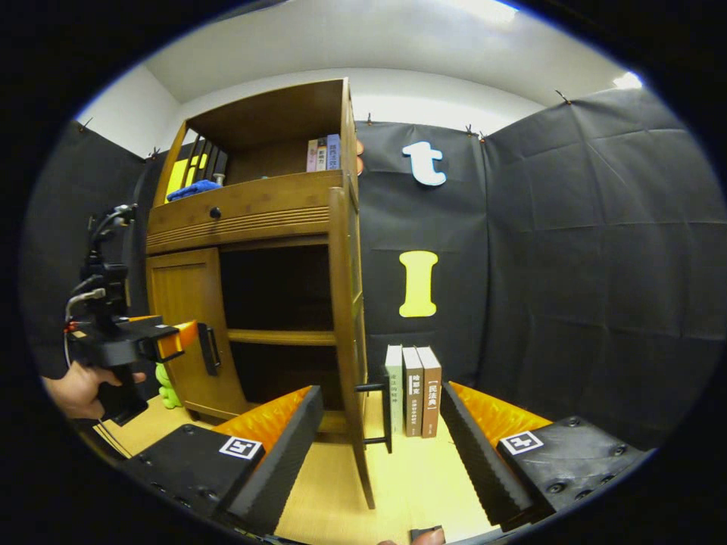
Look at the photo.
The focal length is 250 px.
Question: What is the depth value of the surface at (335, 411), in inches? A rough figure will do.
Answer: 23 inches

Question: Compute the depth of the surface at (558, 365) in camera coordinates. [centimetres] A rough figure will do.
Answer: 62 centimetres

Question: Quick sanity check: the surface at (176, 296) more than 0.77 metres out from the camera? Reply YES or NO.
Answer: NO

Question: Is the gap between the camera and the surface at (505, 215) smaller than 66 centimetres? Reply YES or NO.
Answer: NO

